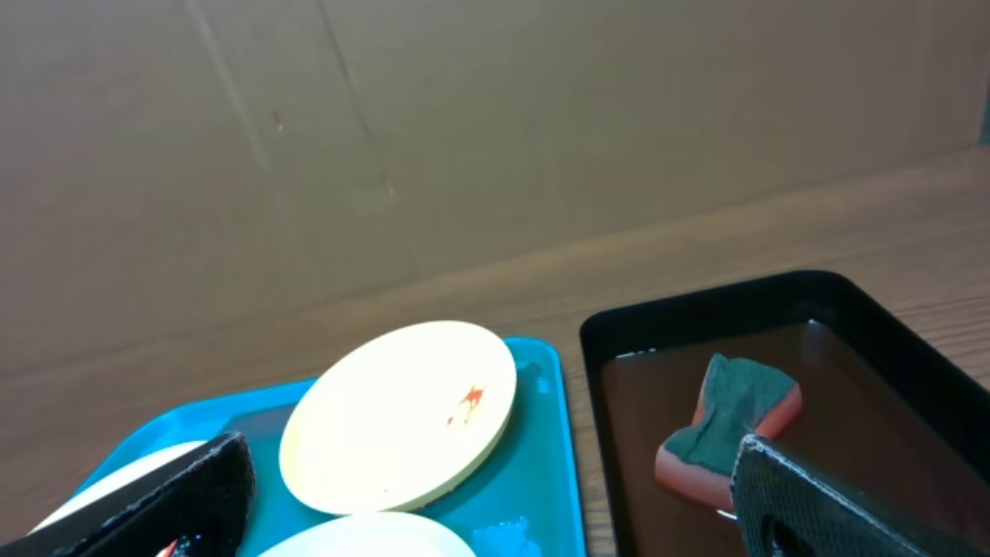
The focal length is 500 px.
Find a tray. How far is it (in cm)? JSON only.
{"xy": [511, 509], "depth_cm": 29.9}
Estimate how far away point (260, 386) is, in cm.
52.3
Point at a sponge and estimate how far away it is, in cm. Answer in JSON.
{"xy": [751, 395], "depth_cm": 29.0}
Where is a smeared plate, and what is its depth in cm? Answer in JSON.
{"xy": [399, 416], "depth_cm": 39.7}
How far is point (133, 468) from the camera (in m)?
0.42
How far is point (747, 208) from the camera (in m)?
0.58
